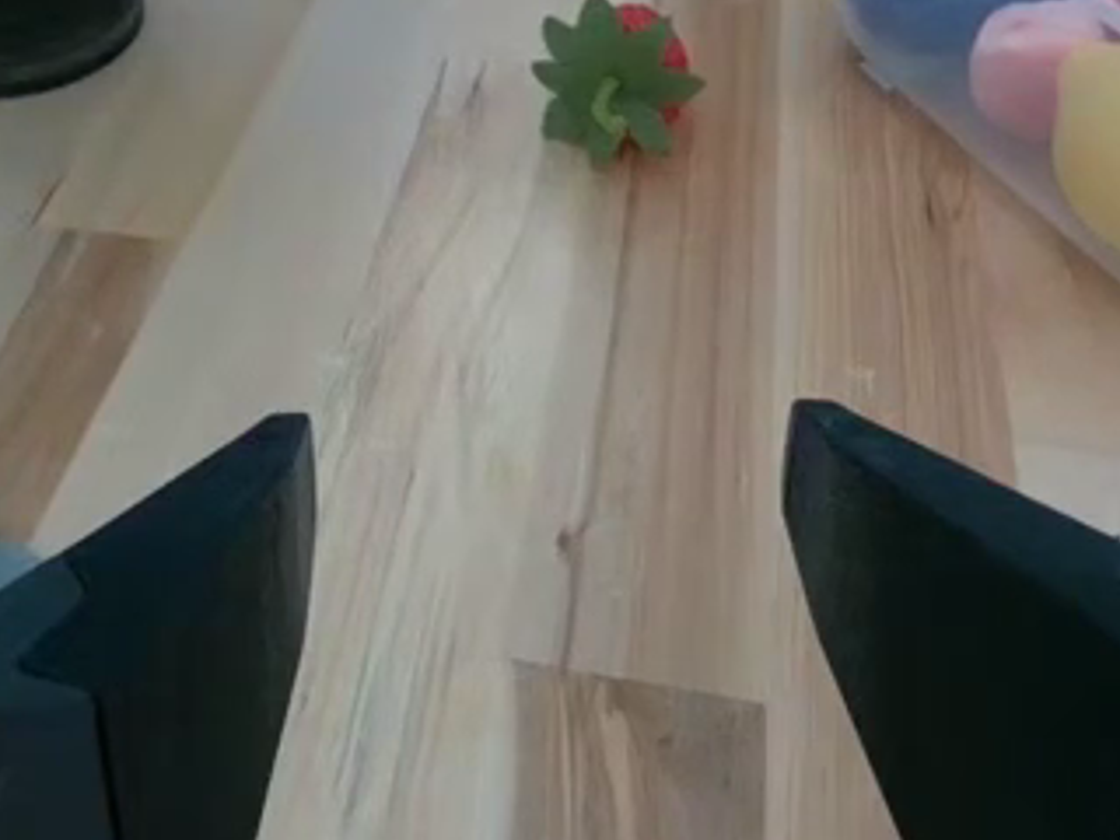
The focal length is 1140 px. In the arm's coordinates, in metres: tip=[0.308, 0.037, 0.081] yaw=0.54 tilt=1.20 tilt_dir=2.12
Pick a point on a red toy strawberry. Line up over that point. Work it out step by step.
Red toy strawberry: pixel (617, 75)
Going straight down, the gripper lands at: (525, 833)
Gap right in the image ≈ 0.028 m
Gap up in the image ≈ 0.152 m
Image right, in the arm's axes = (cos(yaw), sin(yaw)) = (cos(0.54), sin(0.54)) = (0.858, 0.514)
Image up, in the arm's axes = (-sin(yaw), cos(yaw)) = (-0.514, 0.858)
Move = gap right · image right + gap up · image up = 0.028 · (0.858, 0.514) + 0.152 · (-0.514, 0.858) = (-0.054, 0.145) m
Goal = tip + move = (0.308, 0.037) + (-0.054, 0.145) = (0.254, 0.182) m
Distance to move = √((-0.054)² + 0.145²) = 0.155 m
Lined up already (within 0.02 m)? 0.155 ≥ 0.02, so no
